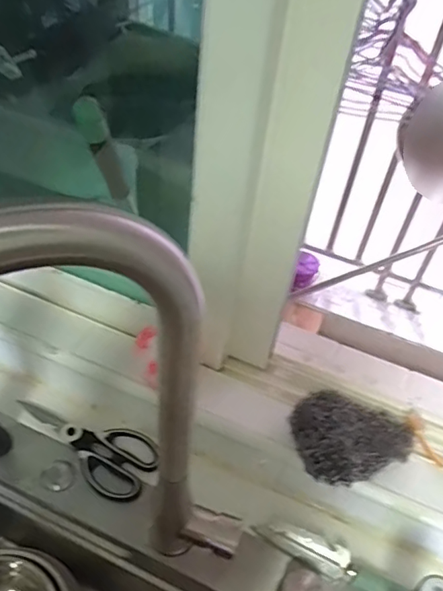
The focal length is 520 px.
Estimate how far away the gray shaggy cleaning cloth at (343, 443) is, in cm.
55.3
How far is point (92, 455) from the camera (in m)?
0.62
